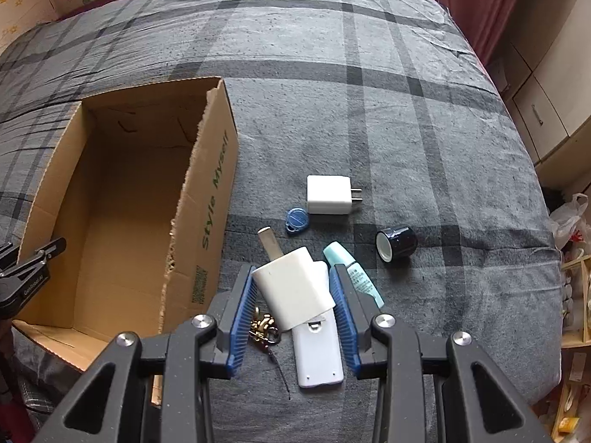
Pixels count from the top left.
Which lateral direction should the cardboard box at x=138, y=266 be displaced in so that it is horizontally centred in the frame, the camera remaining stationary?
Right.
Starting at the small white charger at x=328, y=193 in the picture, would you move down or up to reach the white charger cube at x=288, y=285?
Down.
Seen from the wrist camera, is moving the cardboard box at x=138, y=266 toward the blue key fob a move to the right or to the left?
Right.
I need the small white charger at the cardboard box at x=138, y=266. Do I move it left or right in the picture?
Left.
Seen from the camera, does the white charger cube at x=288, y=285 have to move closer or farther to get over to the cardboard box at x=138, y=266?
Farther.
